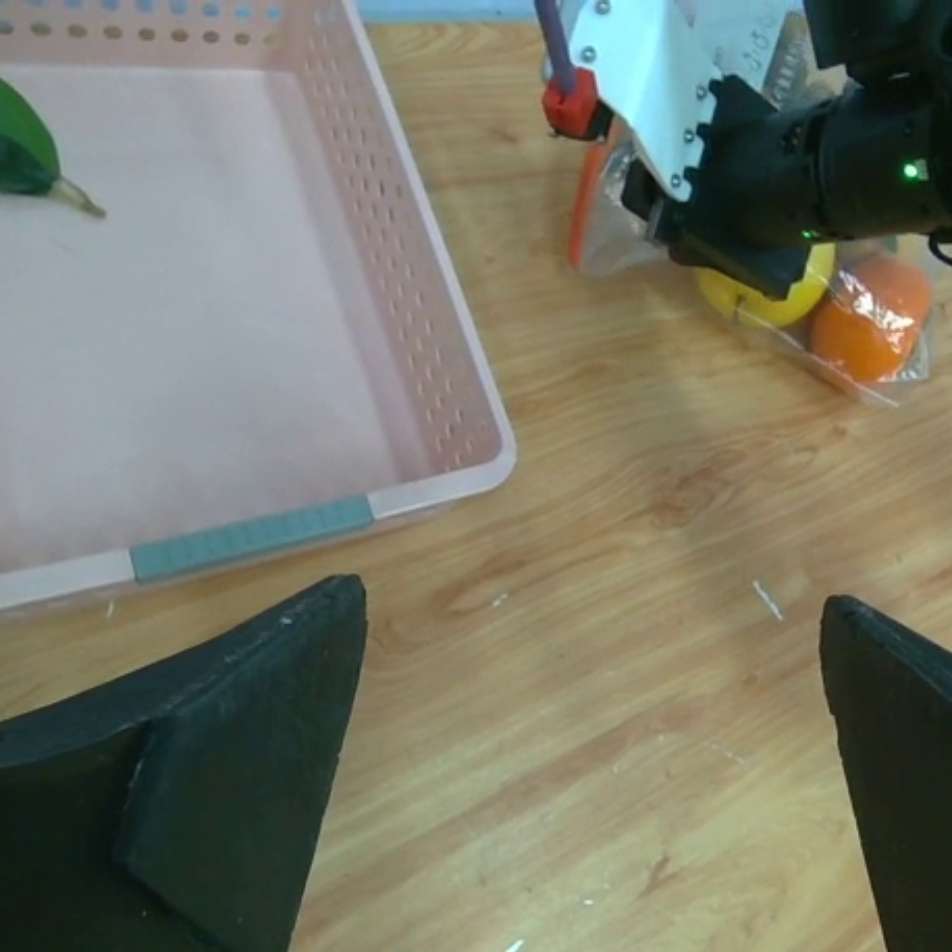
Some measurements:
<question>Sorting the orange near 876,323 and the leaf near 3,142 by pixel x in ascending order, which comes first, the leaf near 3,142 or the orange near 876,323?</question>
<answer>the leaf</answer>
<question>Were the wrist camera rolled upside down about its lens axis, would the orange near 876,323 show up to the right or left of the leaf near 3,142?</question>
<answer>left</answer>
